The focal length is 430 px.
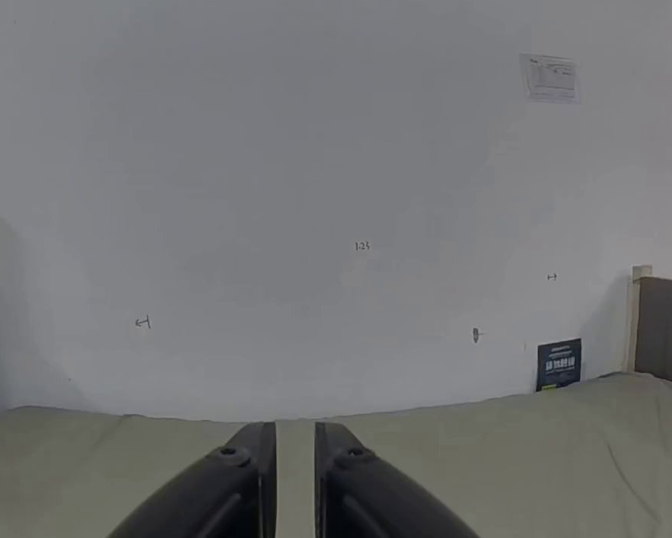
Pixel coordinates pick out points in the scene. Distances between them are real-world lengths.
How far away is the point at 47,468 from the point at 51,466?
0.036 ft

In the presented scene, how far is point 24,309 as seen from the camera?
3.695 feet

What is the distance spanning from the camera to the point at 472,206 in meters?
1.219

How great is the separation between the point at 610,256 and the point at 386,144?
33.22 inches

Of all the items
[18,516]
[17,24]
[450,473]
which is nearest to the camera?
[18,516]

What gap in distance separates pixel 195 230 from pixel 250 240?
0.155 m

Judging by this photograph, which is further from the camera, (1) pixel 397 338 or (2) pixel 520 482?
(1) pixel 397 338

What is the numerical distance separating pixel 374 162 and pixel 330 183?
0.136 metres

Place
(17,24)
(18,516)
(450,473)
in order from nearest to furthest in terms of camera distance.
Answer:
(18,516) → (450,473) → (17,24)

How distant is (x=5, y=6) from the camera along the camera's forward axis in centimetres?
102.5

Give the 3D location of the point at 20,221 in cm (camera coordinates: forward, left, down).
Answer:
(110.3, 97.7, -13.7)

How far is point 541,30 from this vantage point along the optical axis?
119.1 cm

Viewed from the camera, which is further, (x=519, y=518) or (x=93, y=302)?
(x=93, y=302)

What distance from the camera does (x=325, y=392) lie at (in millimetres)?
1219

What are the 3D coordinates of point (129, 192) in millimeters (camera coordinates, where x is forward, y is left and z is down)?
(1131, 589, -216)

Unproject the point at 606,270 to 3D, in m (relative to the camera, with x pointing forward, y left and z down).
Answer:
(1.277, -0.904, 0.018)

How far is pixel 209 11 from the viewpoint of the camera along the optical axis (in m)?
1.104

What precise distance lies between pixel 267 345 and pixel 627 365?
1.196 m

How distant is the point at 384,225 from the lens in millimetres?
1201

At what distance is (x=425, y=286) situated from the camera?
1.225m

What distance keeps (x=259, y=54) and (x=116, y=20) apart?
1.598 ft

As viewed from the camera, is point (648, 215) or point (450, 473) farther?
point (648, 215)

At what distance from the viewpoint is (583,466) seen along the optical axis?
2.443 ft
